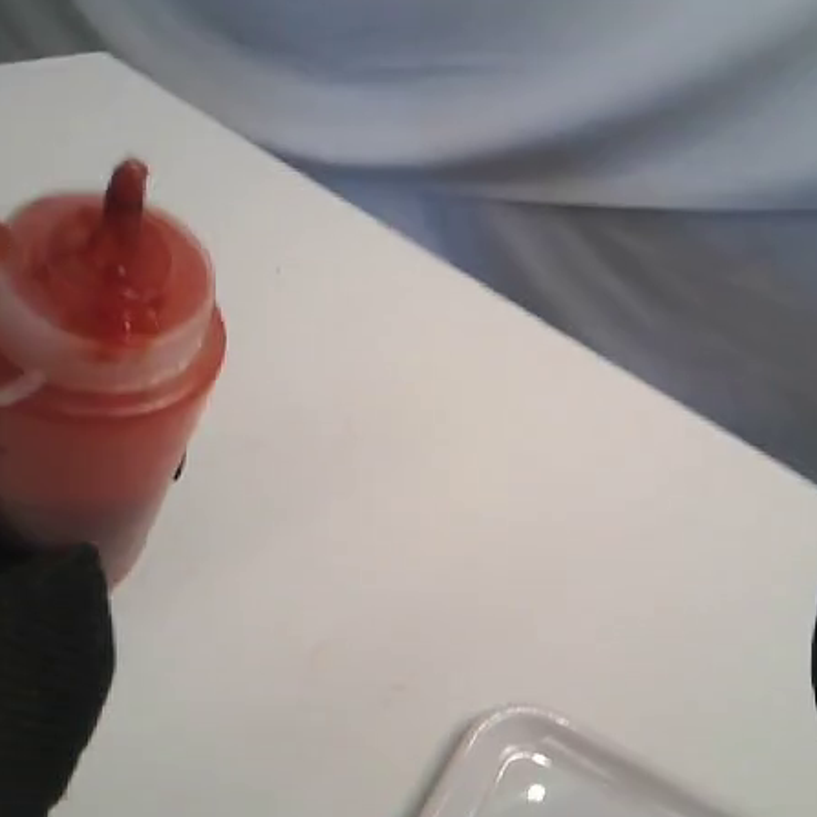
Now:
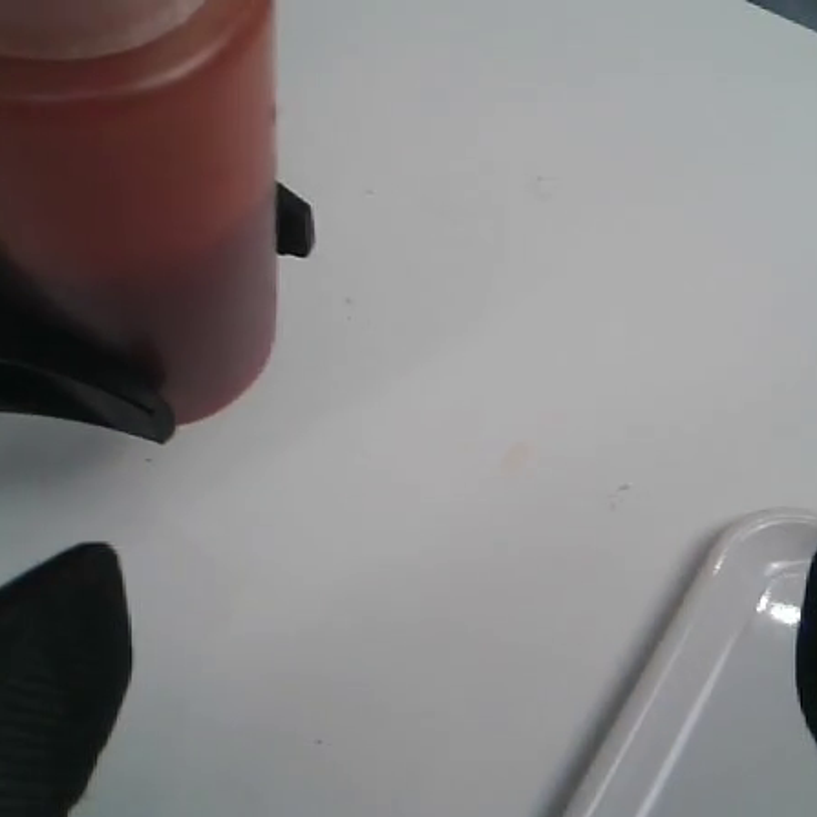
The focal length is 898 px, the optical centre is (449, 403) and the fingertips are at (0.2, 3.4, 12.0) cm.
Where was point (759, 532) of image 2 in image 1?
[501, 721]
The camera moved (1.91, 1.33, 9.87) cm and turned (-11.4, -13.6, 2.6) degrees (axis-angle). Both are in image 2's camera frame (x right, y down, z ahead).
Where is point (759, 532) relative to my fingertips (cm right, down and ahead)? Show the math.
In image 1: (501, 721)
Lens distortion: small, but the parallax is too slight for a reliable depth
Estimated depth: about 30.8 cm
Right of the camera = (x - centre x) * depth / focal length = (759 - 449) * 30.8 / 898 = 10.6 cm
Down from the camera = (y - centre y) * depth / focal length = (532 - 403) * 30.8 / 898 = 4.4 cm
Offset = (right, down, depth) - fingertips = (10.6, 4.4, 30.8) - (0.2, 3.4, 12.0) = (10.4, 1.0, 18.8) cm
If I closed now, would that point be between the fingertips? no
